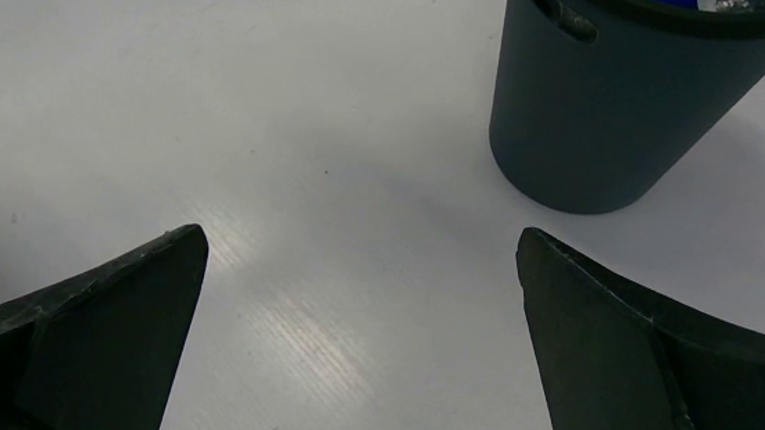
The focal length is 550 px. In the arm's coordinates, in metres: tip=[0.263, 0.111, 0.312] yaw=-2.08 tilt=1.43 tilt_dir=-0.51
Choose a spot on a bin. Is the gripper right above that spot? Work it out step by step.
Bin: pixel (615, 76)
Spot straight below the gripper: (381, 409)
Offset right in the image ≈ 0.138 m
Offset up in the image ≈ 0.148 m
Image right, in the arm's axes = (cos(yaw), sin(yaw)) = (cos(-2.08), sin(-2.08)) = (-0.487, -0.873)
Image up, in the arm's axes = (-sin(yaw), cos(yaw)) = (0.873, -0.487)
Move = offset right · image right + offset up · image up = 0.138 · (-0.487, -0.873) + 0.148 · (0.873, -0.487) = (0.062, -0.193) m
Target = tip + move = (0.263, 0.111) + (0.062, -0.193) = (0.325, -0.082) m
Distance to move = √(0.062² + (-0.193)²) = 0.203 m
Lined up (within 0.02 m)? 0.203 ≥ 0.02, so no
